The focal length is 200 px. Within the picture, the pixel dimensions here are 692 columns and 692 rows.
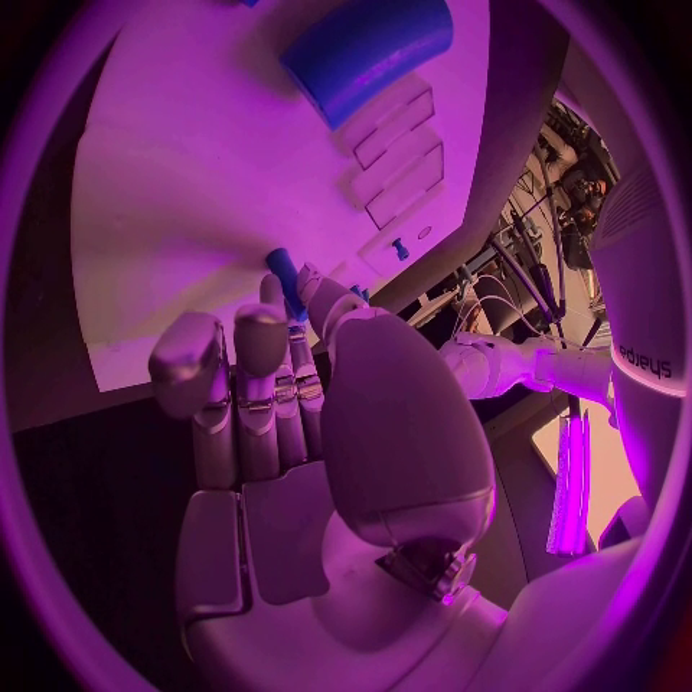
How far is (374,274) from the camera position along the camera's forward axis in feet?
0.863

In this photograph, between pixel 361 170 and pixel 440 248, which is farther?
pixel 440 248

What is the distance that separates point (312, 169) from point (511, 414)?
3.428 metres

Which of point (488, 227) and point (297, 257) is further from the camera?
point (488, 227)

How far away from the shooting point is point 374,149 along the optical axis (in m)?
0.088

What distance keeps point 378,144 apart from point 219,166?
0.084 meters

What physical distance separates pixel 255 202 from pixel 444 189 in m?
0.184

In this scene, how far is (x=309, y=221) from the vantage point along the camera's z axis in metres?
0.129

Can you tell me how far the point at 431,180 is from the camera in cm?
11.9

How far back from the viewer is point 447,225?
0.805ft

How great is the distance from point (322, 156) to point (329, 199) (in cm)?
3.2

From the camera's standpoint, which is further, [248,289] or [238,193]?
[248,289]

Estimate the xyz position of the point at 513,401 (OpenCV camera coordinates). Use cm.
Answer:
(268.5, 69.6, 226.0)

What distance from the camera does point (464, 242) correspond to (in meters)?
0.386

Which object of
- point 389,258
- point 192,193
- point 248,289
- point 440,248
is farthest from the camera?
point 440,248

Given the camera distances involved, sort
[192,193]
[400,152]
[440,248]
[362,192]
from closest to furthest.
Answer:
1. [192,193]
2. [400,152]
3. [362,192]
4. [440,248]

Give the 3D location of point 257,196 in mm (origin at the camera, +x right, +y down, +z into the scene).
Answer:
(-47, -67, 91)

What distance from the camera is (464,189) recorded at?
179 millimetres

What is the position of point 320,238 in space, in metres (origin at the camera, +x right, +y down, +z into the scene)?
(-0.017, -0.072, 0.152)

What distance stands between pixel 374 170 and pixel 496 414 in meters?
3.397

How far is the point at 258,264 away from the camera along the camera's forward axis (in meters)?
0.137

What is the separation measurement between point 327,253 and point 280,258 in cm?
6.1

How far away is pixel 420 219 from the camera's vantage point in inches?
7.50
